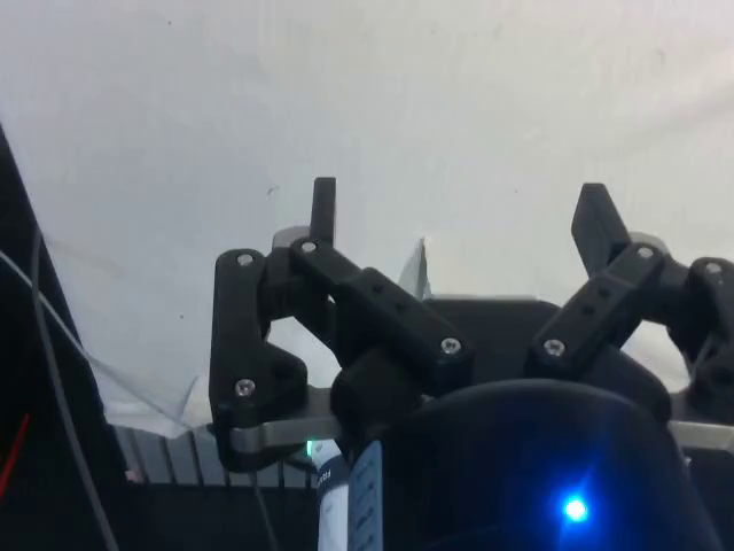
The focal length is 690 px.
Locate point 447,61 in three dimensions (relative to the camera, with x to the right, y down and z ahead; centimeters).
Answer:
(6.2, -17.9, 55.4)

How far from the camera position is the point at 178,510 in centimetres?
113.0

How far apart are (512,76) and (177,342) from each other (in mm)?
484

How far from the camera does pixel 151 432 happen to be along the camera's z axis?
97.0 centimetres

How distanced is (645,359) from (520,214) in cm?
28.1

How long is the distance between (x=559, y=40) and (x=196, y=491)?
2.839 feet

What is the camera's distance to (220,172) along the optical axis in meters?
0.638

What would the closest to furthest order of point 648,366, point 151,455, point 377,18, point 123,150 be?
point 377,18 < point 123,150 < point 648,366 < point 151,455

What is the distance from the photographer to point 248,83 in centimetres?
57.1

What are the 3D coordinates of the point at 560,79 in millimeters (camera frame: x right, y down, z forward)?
(153, -167, 564)

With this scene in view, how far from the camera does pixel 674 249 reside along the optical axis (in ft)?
2.282

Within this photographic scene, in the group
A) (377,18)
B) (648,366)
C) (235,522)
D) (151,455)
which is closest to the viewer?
(377,18)

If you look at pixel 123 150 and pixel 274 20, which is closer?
pixel 274 20

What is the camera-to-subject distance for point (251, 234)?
69.2 centimetres

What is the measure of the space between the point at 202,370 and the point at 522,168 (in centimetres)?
46.3

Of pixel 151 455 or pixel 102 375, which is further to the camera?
pixel 151 455

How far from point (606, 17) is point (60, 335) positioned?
2.168 feet

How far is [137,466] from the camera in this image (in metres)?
1.052

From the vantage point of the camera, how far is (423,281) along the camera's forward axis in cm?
73.3

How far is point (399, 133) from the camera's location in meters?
0.604

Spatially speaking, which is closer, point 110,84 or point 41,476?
point 110,84

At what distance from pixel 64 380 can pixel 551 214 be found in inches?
24.73

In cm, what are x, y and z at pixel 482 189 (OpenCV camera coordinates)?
(10.5, -9.1, 64.6)
